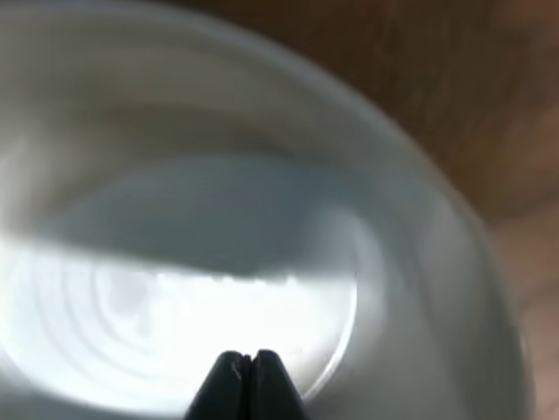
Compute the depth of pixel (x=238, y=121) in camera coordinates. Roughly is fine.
0.11 meters
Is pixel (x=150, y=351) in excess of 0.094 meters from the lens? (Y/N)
Y
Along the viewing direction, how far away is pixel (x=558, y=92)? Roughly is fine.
0.11 meters
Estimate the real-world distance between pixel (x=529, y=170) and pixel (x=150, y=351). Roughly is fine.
0.09 meters
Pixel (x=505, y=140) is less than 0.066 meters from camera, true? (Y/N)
N
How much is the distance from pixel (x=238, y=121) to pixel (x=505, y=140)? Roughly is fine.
0.05 meters
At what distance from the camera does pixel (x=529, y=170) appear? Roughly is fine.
0.11 meters
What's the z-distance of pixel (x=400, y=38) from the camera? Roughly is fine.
0.10 meters
